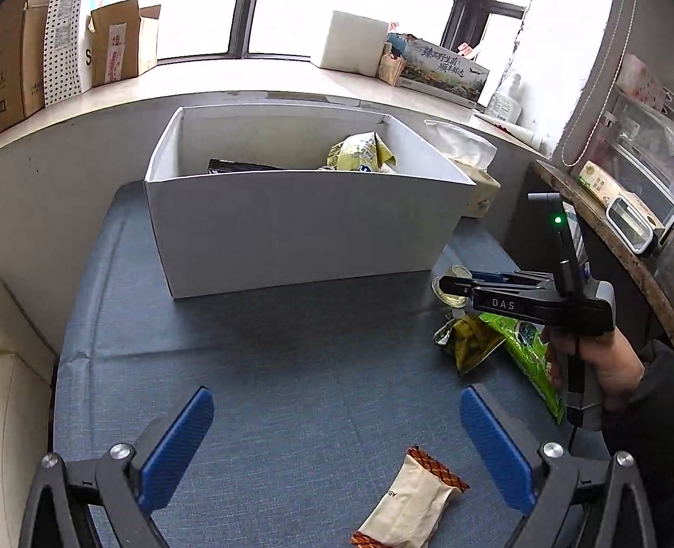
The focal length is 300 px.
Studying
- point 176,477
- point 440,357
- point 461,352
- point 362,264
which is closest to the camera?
point 176,477

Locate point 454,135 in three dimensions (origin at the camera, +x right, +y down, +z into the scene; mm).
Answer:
(177, -214, 396)

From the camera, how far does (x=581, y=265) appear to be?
171 mm

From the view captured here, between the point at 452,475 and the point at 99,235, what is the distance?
44.2 centimetres

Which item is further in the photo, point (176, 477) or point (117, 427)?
point (117, 427)

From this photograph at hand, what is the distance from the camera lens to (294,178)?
0.200 metres

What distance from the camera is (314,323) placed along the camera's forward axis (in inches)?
10.12

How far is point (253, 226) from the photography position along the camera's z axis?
21.8 centimetres

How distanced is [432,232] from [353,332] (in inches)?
5.10

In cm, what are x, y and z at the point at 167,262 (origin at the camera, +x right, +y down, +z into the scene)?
(-13.6, -1.1, 21.2)

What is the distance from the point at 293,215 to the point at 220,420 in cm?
16.1

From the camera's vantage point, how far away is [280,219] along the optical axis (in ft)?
0.727

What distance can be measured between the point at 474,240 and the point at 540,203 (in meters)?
0.241

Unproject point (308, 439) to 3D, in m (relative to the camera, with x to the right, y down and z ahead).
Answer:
(-0.020, 0.115, 0.185)

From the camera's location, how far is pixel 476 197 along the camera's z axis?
43.0cm

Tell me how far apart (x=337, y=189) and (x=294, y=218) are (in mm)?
40

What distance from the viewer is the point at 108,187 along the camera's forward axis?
352mm

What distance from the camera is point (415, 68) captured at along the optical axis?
633mm

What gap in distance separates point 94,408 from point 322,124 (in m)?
0.406

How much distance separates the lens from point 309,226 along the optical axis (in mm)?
237

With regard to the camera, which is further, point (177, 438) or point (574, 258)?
point (574, 258)

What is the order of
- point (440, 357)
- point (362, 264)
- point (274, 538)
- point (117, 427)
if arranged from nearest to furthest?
point (274, 538) < point (117, 427) < point (440, 357) < point (362, 264)
